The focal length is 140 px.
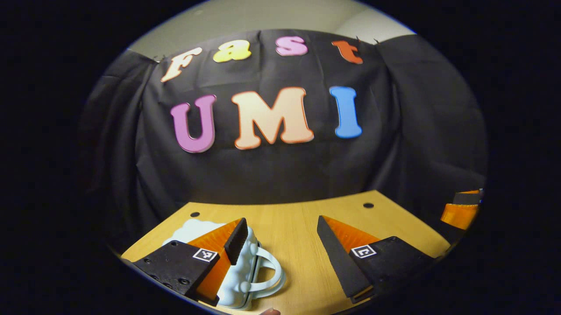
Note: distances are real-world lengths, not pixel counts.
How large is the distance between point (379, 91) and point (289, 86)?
554mm

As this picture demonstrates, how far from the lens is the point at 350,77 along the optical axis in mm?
556

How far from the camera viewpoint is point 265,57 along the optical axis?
518 mm

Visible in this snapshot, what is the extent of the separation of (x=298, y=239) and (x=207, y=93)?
30.66 inches

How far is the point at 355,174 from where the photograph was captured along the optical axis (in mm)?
640

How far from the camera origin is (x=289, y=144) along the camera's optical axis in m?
0.585

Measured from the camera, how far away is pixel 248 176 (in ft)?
2.048

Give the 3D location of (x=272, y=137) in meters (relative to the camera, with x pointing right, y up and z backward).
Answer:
(-0.034, 0.108, -0.577)

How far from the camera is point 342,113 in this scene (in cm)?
58.1

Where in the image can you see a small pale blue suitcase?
(246,273)

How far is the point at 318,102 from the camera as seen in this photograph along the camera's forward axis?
56.7 cm

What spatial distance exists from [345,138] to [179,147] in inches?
32.25

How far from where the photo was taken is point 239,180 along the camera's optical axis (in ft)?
2.069

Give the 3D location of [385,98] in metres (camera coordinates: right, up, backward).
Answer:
(0.626, 0.421, -0.585)

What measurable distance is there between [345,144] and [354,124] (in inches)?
5.03

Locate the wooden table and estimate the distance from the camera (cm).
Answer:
(286, 214), 57.1 cm
